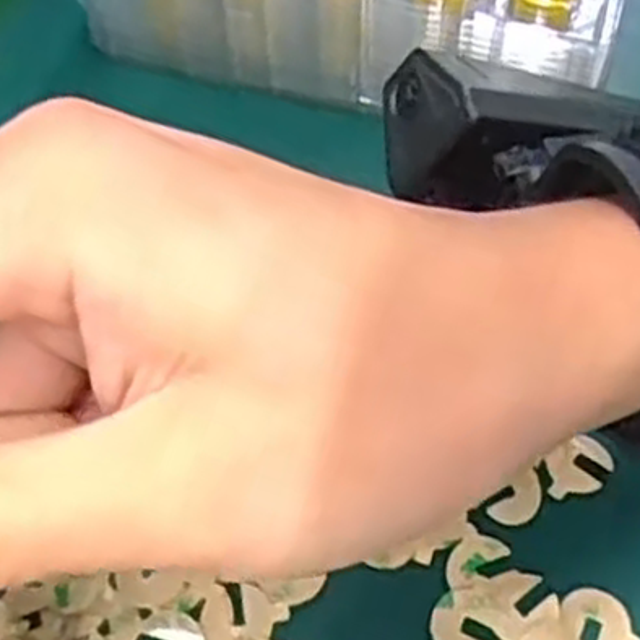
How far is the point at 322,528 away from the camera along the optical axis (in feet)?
0.587

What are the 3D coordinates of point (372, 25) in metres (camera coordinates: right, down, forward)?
(0.016, -0.090, 0.335)

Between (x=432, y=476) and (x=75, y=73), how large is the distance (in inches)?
9.37

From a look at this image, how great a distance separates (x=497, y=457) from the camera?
0.187m

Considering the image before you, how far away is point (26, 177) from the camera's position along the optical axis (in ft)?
0.538

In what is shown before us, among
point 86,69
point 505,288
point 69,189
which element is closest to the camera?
point 69,189

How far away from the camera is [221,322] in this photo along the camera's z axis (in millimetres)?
170

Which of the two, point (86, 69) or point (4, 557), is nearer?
point (4, 557)

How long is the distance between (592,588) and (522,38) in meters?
0.157

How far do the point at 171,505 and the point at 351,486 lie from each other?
0.090ft

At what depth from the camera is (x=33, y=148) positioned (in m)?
0.165

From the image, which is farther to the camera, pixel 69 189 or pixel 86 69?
pixel 86 69

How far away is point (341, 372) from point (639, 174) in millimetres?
76

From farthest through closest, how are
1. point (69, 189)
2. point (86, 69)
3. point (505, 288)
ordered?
point (86, 69) → point (505, 288) → point (69, 189)

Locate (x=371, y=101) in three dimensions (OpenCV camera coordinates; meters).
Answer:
(0.017, -0.071, 0.360)

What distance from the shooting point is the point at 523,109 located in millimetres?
246

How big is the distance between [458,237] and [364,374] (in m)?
0.034

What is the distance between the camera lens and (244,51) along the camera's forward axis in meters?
0.361

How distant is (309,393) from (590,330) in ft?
0.169

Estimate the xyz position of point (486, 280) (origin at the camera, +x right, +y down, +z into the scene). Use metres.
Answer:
(0.028, -0.007, 0.188)

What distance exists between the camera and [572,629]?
281 mm

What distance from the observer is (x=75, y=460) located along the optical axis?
6.92 inches
